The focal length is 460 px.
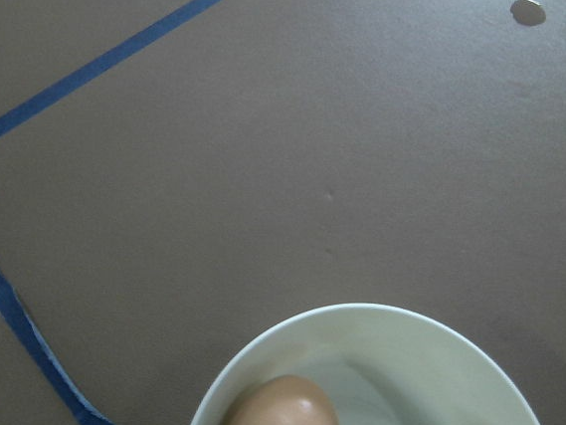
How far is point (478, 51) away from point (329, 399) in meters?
0.213

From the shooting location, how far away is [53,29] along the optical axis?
25.3 cm

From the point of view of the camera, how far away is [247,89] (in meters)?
0.249

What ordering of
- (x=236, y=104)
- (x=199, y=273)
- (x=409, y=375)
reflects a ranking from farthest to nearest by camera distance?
(x=236, y=104), (x=199, y=273), (x=409, y=375)

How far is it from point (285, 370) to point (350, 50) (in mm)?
180

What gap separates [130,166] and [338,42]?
0.137 metres

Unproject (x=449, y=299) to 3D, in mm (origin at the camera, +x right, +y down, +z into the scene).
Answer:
(77, 40, 215)

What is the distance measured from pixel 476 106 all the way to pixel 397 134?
0.052 metres

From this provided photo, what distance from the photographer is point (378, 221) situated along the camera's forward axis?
227 mm

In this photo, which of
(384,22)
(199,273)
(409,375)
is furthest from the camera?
(384,22)

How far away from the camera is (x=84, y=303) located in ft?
0.657

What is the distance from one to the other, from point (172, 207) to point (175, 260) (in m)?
0.026

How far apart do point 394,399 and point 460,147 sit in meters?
0.133

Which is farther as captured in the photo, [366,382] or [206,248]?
[206,248]

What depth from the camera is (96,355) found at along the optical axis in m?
0.193

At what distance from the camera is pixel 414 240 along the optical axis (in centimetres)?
22.5

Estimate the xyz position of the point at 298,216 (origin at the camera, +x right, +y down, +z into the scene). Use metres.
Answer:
(0.008, 0.002, 0.224)

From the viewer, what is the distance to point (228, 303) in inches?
8.10

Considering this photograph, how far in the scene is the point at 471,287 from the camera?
0.218m

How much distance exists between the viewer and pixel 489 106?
10.19 inches

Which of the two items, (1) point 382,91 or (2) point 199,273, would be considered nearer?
(2) point 199,273

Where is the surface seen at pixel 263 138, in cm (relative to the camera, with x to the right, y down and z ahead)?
(-1.0, -3.8, 23.9)
